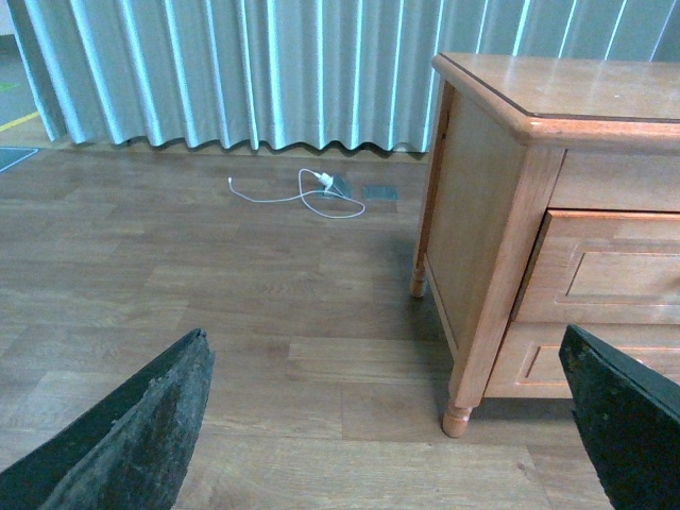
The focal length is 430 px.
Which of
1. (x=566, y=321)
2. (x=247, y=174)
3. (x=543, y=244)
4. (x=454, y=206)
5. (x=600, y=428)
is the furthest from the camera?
(x=247, y=174)

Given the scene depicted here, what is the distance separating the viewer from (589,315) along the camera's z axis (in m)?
0.51

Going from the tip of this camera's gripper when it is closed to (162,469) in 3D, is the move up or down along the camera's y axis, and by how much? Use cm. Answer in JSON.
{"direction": "down", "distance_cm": 2.1}

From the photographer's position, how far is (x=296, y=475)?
61.5cm

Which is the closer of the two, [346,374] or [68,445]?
[68,445]

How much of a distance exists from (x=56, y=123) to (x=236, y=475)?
1691 millimetres

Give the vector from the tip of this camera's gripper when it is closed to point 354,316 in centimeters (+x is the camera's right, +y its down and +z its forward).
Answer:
(2.2, 10.0, 81.9)

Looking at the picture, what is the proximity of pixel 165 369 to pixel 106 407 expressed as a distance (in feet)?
0.04

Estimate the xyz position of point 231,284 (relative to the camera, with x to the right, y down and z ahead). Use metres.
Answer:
(-0.254, 0.053, 0.994)

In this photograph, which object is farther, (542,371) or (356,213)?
(356,213)

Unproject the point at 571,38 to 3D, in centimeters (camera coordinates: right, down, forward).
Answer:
(75.3, -72.4, 136.5)

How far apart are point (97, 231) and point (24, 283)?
0.24m

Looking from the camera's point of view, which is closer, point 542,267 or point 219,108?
point 542,267

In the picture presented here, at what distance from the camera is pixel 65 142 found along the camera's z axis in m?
1.72

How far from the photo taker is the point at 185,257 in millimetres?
1075

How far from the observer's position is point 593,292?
0.49 meters

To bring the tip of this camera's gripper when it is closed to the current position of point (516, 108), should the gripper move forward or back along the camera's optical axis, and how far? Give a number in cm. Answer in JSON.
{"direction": "forward", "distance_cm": 29.4}

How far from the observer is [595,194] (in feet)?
1.38

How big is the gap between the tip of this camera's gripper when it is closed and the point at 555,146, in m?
0.36

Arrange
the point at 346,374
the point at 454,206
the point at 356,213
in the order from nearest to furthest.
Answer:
the point at 454,206 < the point at 346,374 < the point at 356,213

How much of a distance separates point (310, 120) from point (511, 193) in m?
1.30

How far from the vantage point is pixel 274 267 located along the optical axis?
1.06m

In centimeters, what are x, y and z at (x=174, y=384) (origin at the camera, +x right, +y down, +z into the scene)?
(-3.2, 2.4, 8.1)

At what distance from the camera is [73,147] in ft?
5.56

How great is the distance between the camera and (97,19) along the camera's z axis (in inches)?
55.63

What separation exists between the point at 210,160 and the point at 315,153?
418 millimetres

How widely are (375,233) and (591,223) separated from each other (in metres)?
0.80
